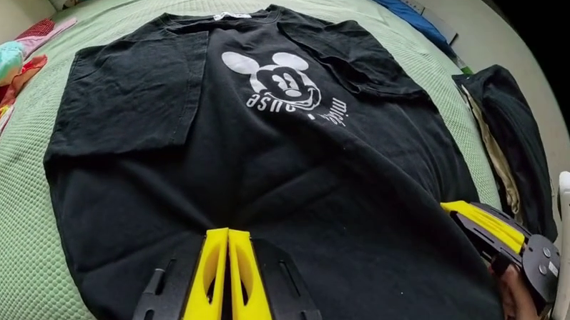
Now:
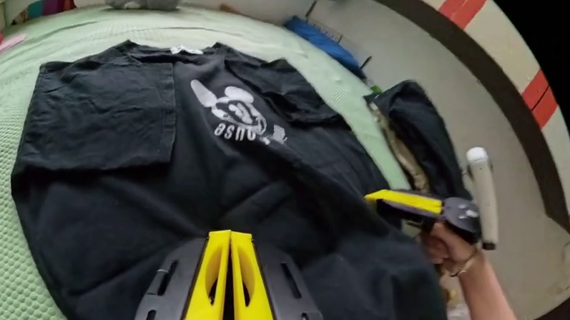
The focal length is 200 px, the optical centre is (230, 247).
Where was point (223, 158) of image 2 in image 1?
[251, 138]
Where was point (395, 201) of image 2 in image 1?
[473, 220]
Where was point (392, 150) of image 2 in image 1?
[484, 147]
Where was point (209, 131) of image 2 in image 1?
[239, 105]
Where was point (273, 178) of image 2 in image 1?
[314, 164]
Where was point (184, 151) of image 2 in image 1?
[206, 130]
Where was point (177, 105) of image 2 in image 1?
[205, 77]
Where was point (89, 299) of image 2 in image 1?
[94, 278]
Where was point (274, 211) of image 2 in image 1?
[307, 209]
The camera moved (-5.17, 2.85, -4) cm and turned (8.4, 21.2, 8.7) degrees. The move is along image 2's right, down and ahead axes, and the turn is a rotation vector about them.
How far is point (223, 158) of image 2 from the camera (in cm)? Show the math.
In image 1: (251, 138)
Lens distortion: too large to triangulate
Estimated depth ≈ 21.8 cm
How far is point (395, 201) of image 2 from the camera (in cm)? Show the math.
In image 1: (473, 220)
Lens distortion: too large to triangulate
Estimated depth ≈ 21.0 cm
